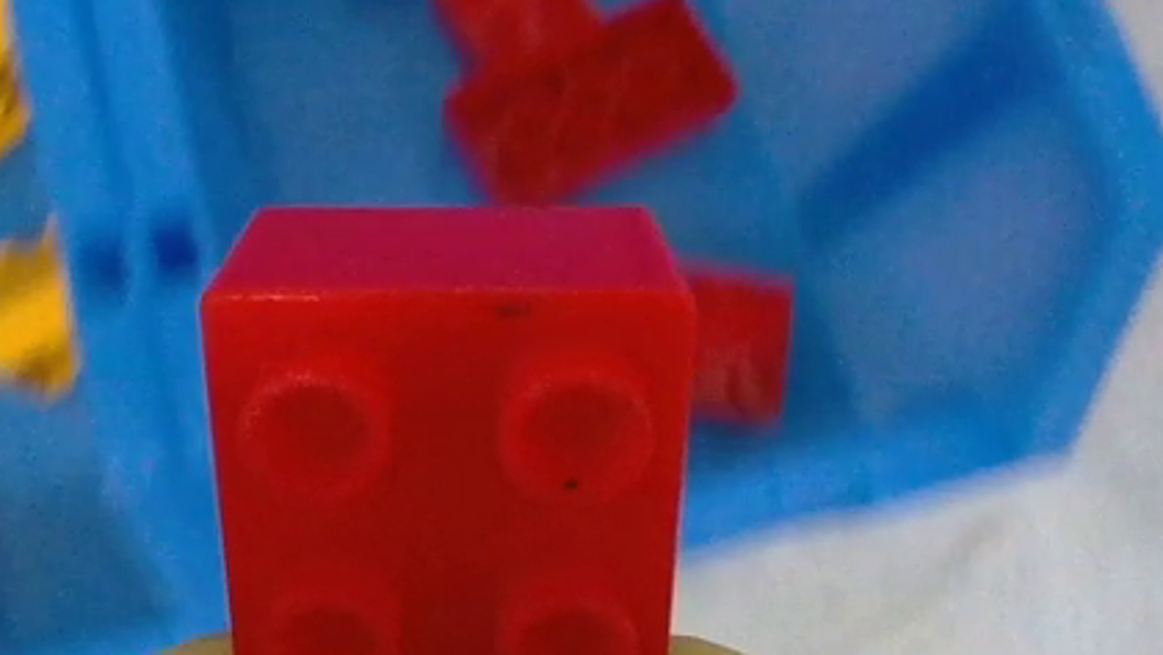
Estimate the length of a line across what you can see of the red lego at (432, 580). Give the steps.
Physical size ~ 3.0 cm
Edge pixels: (230, 580), (672, 580)
Size in pixels = 672 - 230 = 442 px
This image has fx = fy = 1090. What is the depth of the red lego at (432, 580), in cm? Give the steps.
Depth = focal length * physical size / size in pixels = 1090 * 3.0 / 442 = 7.4 cm
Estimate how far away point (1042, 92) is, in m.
0.173
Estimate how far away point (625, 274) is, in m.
0.070
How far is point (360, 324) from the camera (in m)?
0.069
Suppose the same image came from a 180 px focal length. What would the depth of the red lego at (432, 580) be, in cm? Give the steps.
Depth = focal length * physical size / size in pixels = 180 * 3.0 / 442 = 1.2 cm
